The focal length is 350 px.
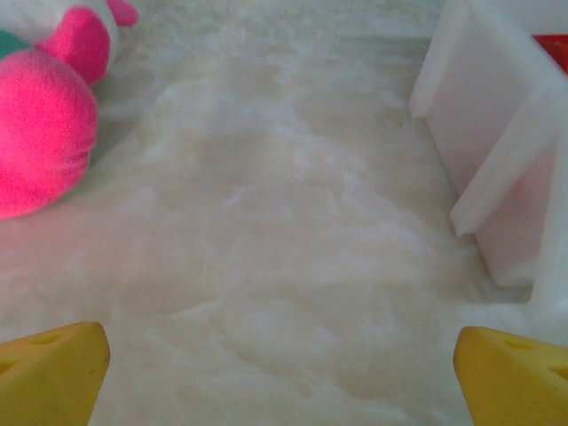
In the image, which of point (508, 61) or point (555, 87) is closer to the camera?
point (555, 87)

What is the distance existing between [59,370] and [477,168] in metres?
0.180

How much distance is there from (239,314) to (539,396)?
0.337 ft

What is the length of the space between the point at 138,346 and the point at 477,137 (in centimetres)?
17.7

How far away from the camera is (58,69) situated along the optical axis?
128 mm

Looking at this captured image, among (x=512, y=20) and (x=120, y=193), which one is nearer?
(x=512, y=20)

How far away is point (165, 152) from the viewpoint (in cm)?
20.4

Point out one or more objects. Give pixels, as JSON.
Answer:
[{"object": "red lego", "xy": [552, 49]}]

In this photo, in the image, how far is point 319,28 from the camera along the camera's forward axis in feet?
1.001

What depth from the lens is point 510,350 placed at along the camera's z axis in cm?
7.6

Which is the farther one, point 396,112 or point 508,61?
point 396,112

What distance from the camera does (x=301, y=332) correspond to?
141 mm

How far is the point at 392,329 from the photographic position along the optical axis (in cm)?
14.2

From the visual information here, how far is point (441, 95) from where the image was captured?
7.95 inches

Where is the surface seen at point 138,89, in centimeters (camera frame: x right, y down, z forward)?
(-9.7, -8.8, 24.1)

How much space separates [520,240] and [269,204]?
11.1 cm

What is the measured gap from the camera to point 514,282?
15.0cm

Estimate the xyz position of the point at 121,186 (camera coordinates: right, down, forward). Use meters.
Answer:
(-0.084, -0.016, 0.186)
